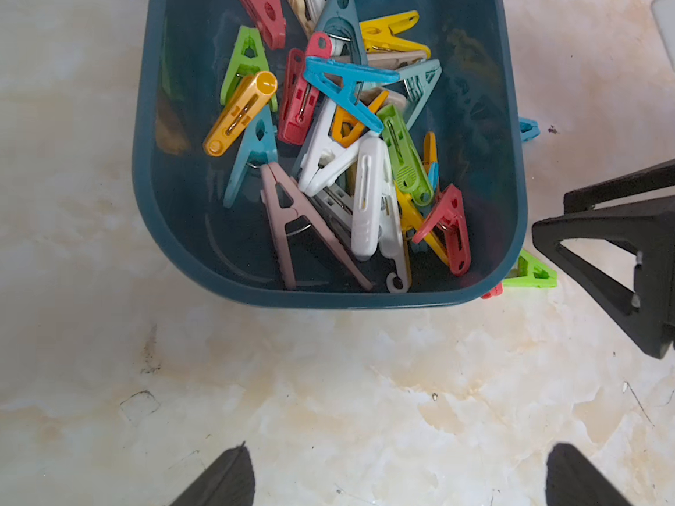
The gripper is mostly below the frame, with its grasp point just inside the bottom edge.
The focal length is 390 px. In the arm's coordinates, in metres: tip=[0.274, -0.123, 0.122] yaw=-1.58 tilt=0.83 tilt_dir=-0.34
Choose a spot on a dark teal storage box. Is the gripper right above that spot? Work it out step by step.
Dark teal storage box: at (217, 242)
Spot straight below the gripper: (318, 430)
Error right in the picture ≈ -0.055 m
Error up in the picture ≈ 0.082 m
Picture right, in the arm's axes = (cos(yaw), sin(yaw)) = (cos(-1.58), sin(-1.58)) = (-0.009, -1.000)
Picture up, in the arm's axes = (-sin(yaw), cos(yaw)) = (1.000, -0.009)
Move = error right × picture right + error up × picture up = -0.055 × (-0.009, -1.000) + 0.082 × (1.000, -0.009) = (0.082, 0.054) m
Goal = tip + move = (0.274, -0.123) + (0.082, 0.054) = (0.356, -0.069) m
Length of the move = √(0.082² + 0.054²) = 0.098 m
Lined up (within 0.02 m)? 0.098 ≥ 0.02, so no
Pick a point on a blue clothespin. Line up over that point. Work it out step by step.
Blue clothespin: at (352, 74)
Spot straight below the gripper: (318, 430)
Error right in the picture ≈ 0.001 m
Error up in the picture ≈ 0.163 m
Picture right, in the arm's axes = (cos(yaw), sin(yaw)) = (cos(-1.58), sin(-1.58)) = (-0.009, -1.000)
Picture up, in the arm's axes = (-sin(yaw), cos(yaw)) = (1.000, -0.009)
Move = error right × picture right + error up × picture up = 0.001 × (-0.009, -1.000) + 0.163 × (1.000, -0.009) = (0.163, -0.002) m
Goal = tip + move = (0.274, -0.123) + (0.163, -0.002) = (0.437, -0.125) m
Length of the move = √(0.163² + (-0.002)²) = 0.163 m
Lined up before the move (within 0.02 m)? 0.163 ≥ 0.02, so no
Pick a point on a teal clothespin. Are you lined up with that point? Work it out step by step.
Teal clothespin: at (418, 74)
Spot straight below the gripper: (318, 430)
Error right in the picture ≈ 0.047 m
Error up in the picture ≈ 0.190 m
Picture right, in the arm's axes = (cos(yaw), sin(yaw)) = (cos(-1.58), sin(-1.58)) = (-0.009, -1.000)
Picture up, in the arm's axes = (-sin(yaw), cos(yaw)) = (1.000, -0.009)
Move = error right × picture right + error up × picture up = 0.047 × (-0.009, -1.000) + 0.190 × (1.000, -0.009) = (0.190, -0.049) m
Goal = tip + move = (0.274, -0.123) + (0.190, -0.049) = (0.464, -0.172) m
Length of the move = √(0.190² + (-0.049)²) = 0.196 m
Lined up (within 0.02 m)? 0.196 ≥ 0.02, so no
